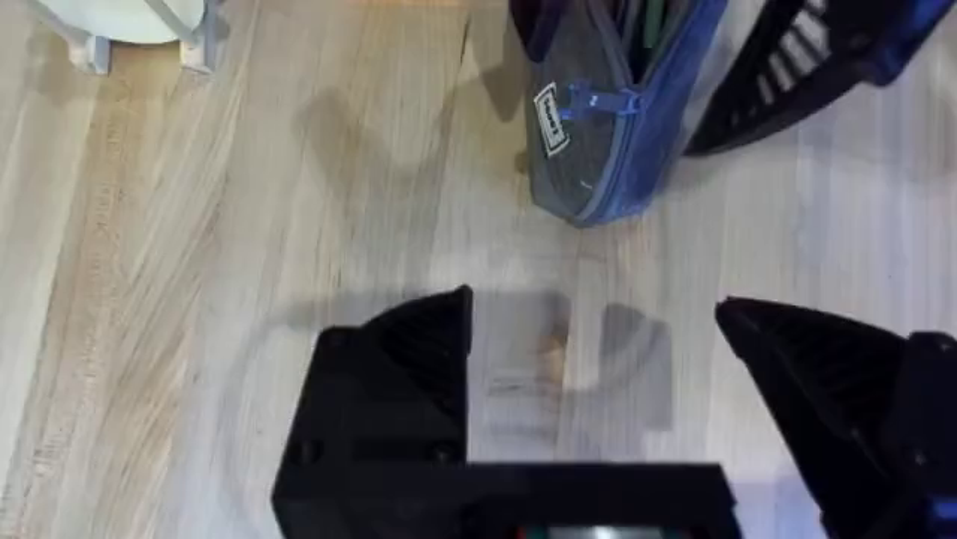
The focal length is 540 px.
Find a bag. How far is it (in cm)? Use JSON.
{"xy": [616, 50], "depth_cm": 26.6}
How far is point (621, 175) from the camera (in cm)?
28.5
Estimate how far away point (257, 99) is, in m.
0.354
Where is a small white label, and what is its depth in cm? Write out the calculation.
Pixel: (557, 139)
Opposite edges: (543, 89), (559, 151)
Apparent size = sqrt((559 - 543)^2 + (151 - 89)^2) = 64 px
Real size: about 3.8 cm
Depth = focal length * real size / apparent size = 540 * 3.8 / 64 = 32.1 cm
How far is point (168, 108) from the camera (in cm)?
35.2
